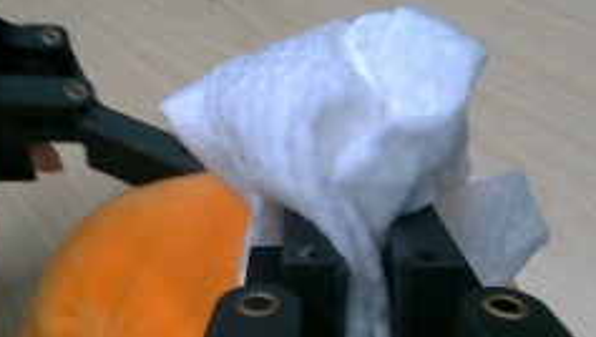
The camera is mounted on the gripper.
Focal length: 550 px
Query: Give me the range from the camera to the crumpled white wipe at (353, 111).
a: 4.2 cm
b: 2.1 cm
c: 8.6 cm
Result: c: 8.6 cm
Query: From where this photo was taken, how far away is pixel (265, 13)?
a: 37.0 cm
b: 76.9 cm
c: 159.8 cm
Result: a: 37.0 cm
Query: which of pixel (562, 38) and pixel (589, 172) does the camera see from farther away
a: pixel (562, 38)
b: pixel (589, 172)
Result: a: pixel (562, 38)
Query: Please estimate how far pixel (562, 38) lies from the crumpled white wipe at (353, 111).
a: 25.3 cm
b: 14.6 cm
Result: a: 25.3 cm
